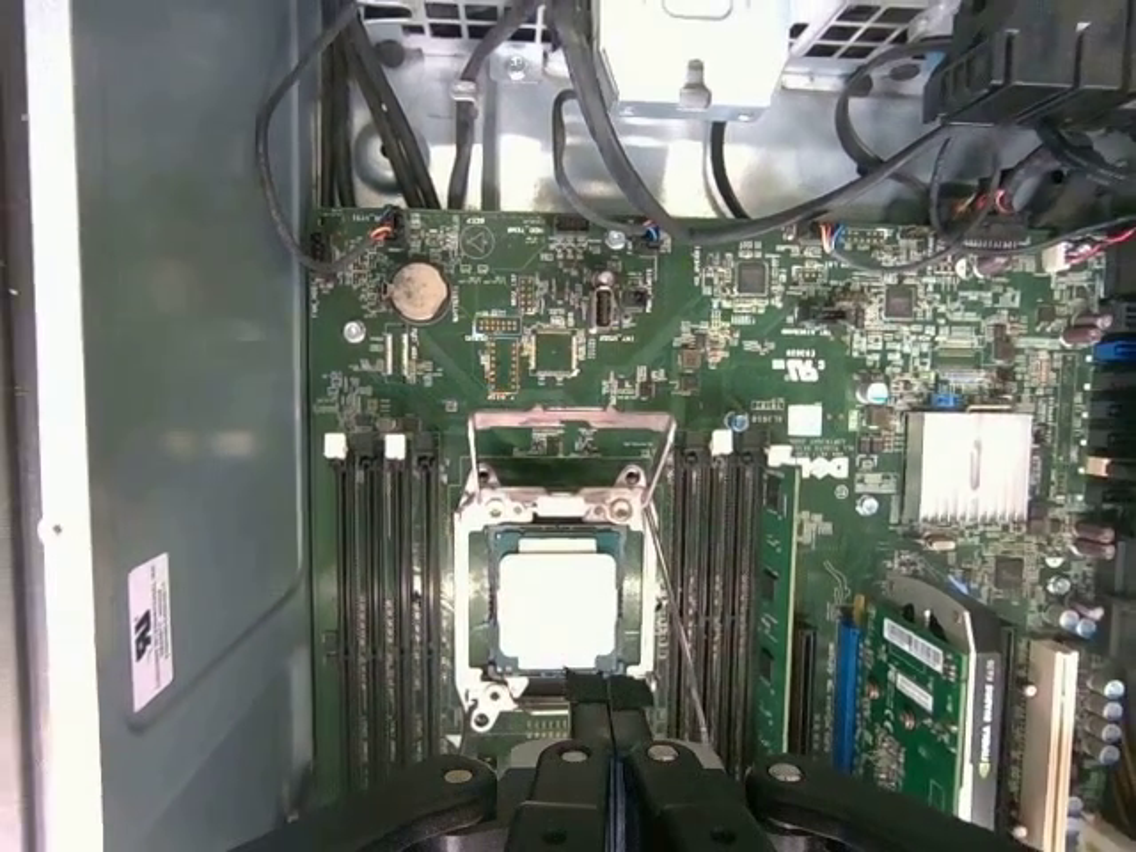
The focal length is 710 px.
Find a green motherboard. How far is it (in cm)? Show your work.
Location: (755, 382)
Edge pixels: (312, 504), (1073, 515)
Apparent size = sqrt((1073 - 312)**2 + (515 - 504)**2) = 761 px
True size ~ 30.2 cm
Depth = focal length * true size / apparent size = 710 * 30.2 / 761 = 28.2 cm
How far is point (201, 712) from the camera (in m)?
0.177
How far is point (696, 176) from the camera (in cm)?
27.6
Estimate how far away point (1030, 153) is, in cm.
26.7
